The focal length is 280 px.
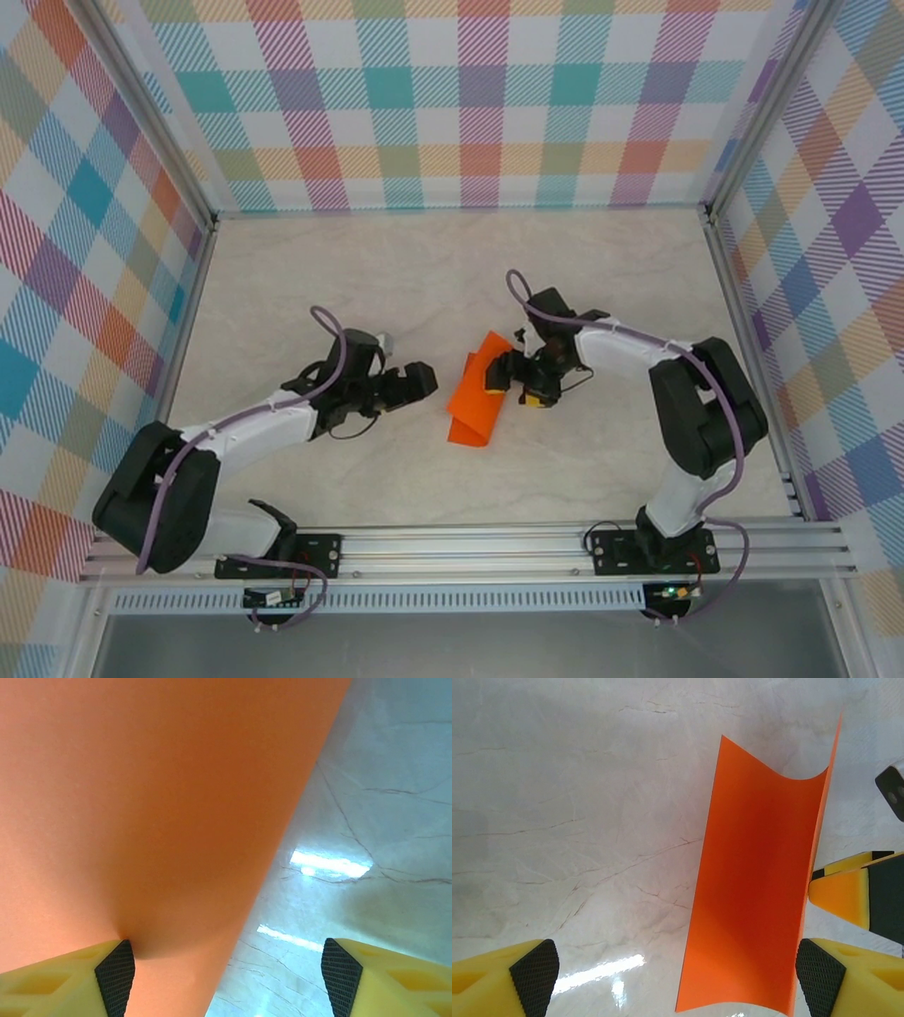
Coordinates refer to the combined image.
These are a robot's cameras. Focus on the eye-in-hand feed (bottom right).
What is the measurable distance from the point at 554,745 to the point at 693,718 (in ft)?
0.305

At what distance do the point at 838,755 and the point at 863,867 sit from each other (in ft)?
0.726

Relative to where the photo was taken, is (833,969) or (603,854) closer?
(833,969)

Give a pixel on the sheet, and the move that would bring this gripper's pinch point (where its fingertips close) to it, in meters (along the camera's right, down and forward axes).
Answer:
(755, 890), offset (0.063, -0.003, 0.122)

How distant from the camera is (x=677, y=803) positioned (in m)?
0.173

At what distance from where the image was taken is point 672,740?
0.168 meters

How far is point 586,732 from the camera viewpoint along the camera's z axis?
0.135 metres

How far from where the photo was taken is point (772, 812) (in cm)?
22.9

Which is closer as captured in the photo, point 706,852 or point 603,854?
point 603,854

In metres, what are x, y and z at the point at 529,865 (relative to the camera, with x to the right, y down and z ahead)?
(-0.063, 0.008, 0.121)

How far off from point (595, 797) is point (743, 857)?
12.3 cm

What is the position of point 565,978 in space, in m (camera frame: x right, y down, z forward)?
(-0.052, 0.063, 0.133)

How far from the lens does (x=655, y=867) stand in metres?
0.164

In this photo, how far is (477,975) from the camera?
6.9 centimetres

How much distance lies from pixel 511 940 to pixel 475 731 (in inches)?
3.40

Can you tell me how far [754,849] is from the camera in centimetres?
21.8

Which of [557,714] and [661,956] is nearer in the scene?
[557,714]

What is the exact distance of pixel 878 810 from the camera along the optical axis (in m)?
0.425
